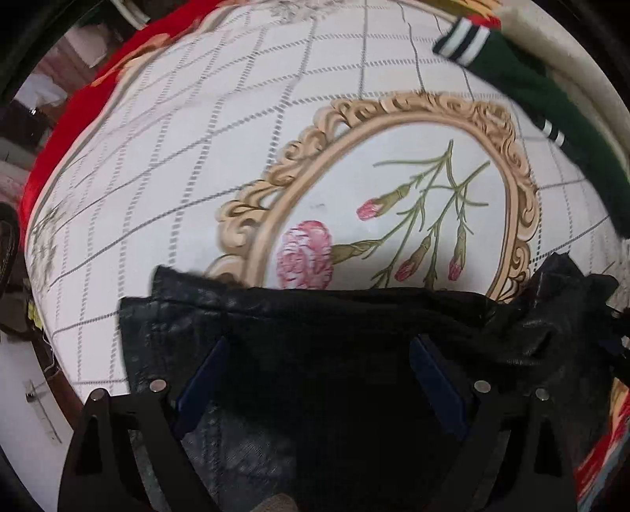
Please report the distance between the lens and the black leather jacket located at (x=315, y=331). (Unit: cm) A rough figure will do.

12 cm

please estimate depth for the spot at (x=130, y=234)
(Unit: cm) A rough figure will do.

16 cm

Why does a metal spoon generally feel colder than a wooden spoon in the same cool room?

Metal conducts heat away from the hand more quickly than wood does.

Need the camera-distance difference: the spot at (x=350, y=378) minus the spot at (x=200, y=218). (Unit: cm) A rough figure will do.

-4 cm

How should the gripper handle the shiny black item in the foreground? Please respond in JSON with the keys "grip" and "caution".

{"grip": "pinch a fold of the material gently between the fingers", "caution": "avoid scratching or tearing the shiny surface"}

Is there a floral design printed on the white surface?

Yes, there is.

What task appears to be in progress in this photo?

The gripper appears to be handling or arranging a black garment on a patterned white surface.

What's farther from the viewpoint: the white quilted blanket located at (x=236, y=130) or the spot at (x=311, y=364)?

The white quilted blanket located at (x=236, y=130)

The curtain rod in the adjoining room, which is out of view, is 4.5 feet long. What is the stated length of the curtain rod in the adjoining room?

4.5 feet

